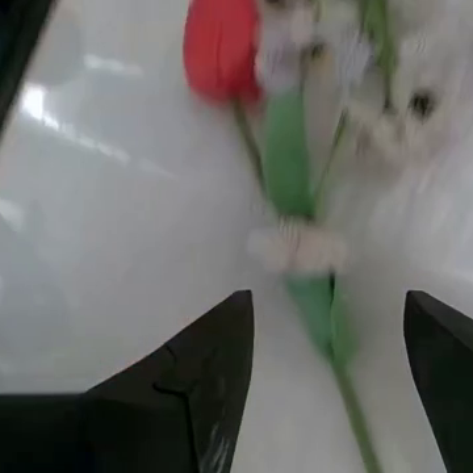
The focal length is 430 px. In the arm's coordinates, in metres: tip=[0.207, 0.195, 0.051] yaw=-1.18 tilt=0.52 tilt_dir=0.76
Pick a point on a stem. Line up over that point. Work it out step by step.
Stem: pixel (342, 376)
Going straight down, the gripper lands at: (345, 305)
Offset right in the picture ≈ -0.003 m
Offset up in the picture ≈ -0.026 m
Picture right, in the arm's axes = (cos(yaw), sin(yaw)) = (cos(-1.18), sin(-1.18)) = (0.381, -0.925)
Picture up, in the arm's axes = (-sin(yaw), cos(yaw)) = (0.925, 0.381)
Move = offset right · picture right + offset up · picture up = -0.003 · (0.381, -0.925) + (-0.026) · (0.925, 0.381) = (-0.025, -0.007) m
Goal = tip + move = (0.207, 0.195) + (-0.025, -0.007) = (0.182, 0.188) m
Distance to move = √((-0.025)² + (-0.007)²) = 0.026 m
Lined up before the move (within 0.02 m)? 0.026 ≥ 0.02, so no
